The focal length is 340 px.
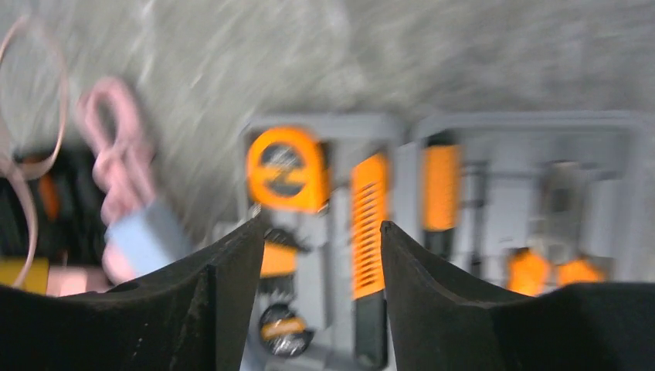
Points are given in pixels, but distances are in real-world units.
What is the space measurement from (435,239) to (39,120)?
0.42 m

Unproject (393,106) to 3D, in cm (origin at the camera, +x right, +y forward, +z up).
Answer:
(4.1, 23.1, 5.4)

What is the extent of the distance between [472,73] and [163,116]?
0.841 feet

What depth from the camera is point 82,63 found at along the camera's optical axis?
1.053 ft

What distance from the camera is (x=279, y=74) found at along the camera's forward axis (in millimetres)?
255

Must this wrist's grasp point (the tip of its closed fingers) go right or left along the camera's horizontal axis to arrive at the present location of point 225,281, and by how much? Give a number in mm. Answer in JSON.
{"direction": "left", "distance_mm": 25}

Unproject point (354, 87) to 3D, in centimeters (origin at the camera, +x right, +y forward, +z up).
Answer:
(1.5, 23.8, 6.8)

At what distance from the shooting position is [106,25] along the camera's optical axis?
30.4 centimetres

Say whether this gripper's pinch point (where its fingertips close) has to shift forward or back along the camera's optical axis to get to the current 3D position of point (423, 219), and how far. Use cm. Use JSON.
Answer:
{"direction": "forward", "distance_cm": 6.8}

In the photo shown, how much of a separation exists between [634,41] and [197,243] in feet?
1.14

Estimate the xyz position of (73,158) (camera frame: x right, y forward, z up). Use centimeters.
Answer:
(-24.7, 31.6, 2.4)

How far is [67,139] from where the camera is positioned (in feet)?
1.13

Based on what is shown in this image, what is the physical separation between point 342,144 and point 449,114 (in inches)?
3.04

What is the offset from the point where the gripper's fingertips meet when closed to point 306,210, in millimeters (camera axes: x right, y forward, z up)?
(-15, 105, -1)

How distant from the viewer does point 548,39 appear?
0.20 metres

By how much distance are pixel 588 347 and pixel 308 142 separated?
8.10 inches

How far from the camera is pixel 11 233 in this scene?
329 mm

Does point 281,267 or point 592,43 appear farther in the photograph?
point 281,267

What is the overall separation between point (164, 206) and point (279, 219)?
0.09 metres

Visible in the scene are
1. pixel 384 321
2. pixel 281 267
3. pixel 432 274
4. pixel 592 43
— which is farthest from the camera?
pixel 281 267

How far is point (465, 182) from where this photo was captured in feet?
0.73

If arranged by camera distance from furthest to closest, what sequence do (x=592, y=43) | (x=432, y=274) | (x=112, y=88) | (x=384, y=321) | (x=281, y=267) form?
(x=112, y=88), (x=281, y=267), (x=384, y=321), (x=592, y=43), (x=432, y=274)

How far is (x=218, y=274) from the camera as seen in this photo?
0.294ft

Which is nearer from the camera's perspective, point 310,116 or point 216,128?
point 310,116

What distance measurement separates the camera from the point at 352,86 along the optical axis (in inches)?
9.38

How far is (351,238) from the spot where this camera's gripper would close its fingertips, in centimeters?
10.1
